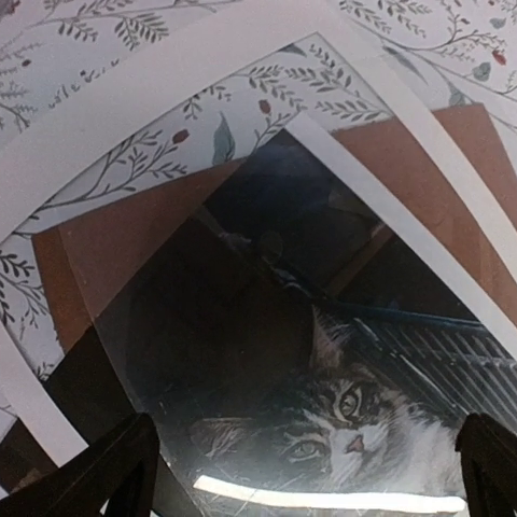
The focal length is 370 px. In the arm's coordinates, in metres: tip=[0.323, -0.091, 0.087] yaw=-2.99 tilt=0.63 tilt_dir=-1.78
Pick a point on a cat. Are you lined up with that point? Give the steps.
Cat: at (336, 430)
Spot straight below the gripper: (267, 381)
Offset right in the picture ≈ 0.036 m
Offset up in the picture ≈ -0.030 m
Picture right, in the arm's axes = (cos(yaw), sin(yaw)) = (cos(-2.99), sin(-2.99)) = (-0.989, -0.151)
Picture up, in the arm's axes = (-sin(yaw), cos(yaw)) = (0.151, -0.989)
Move = offset right · picture right + offset up · picture up = 0.036 · (-0.989, -0.151) + (-0.030) · (0.151, -0.989) = (-0.040, 0.024) m
Goal = tip + move = (0.323, -0.091) + (-0.040, 0.024) = (0.283, -0.067) m
Distance to move = √((-0.040)² + 0.024²) = 0.047 m
Lined up (within 0.02 m)? 0.047 ≥ 0.02, so no
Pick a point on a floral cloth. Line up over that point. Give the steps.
Floral cloth: at (516, 56)
Spot straight below the gripper: (267, 381)
Offset right in the picture ≈ 0.214 m
Offset up in the picture ≈ 0.249 m
Picture right, in the arm's axes = (cos(yaw), sin(yaw)) = (cos(-2.99), sin(-2.99)) = (-0.989, -0.151)
Picture up, in the arm's axes = (-sin(yaw), cos(yaw)) = (0.151, -0.989)
Move = offset right · picture right + offset up · picture up = 0.214 · (-0.989, -0.151) + 0.249 · (0.151, -0.989) = (-0.174, -0.279) m
Goal = tip + move = (0.323, -0.091) + (-0.174, -0.279) = (0.149, -0.370) m
Distance to move = √((-0.174)² + (-0.279)²) = 0.329 m
Lined up before moving (within 0.02 m)? 0.329 ≥ 0.02, so no
